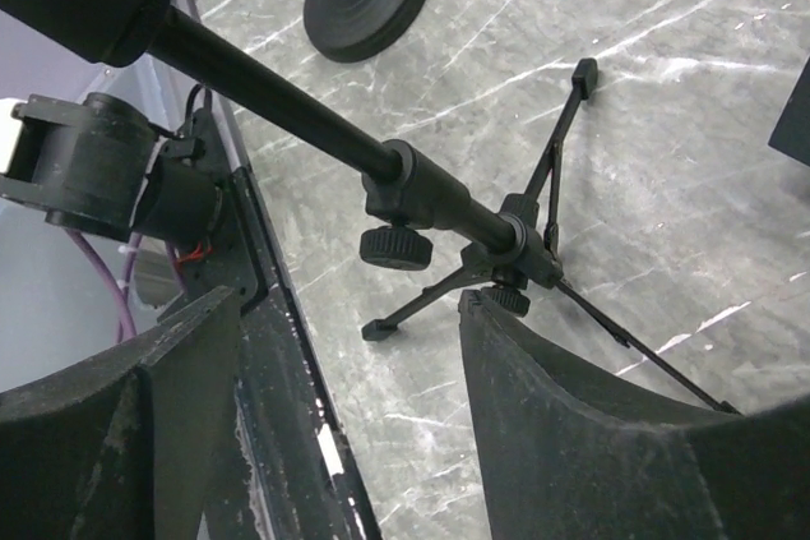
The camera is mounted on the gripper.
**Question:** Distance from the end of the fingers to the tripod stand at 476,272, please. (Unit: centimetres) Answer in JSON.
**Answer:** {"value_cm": 11.2}

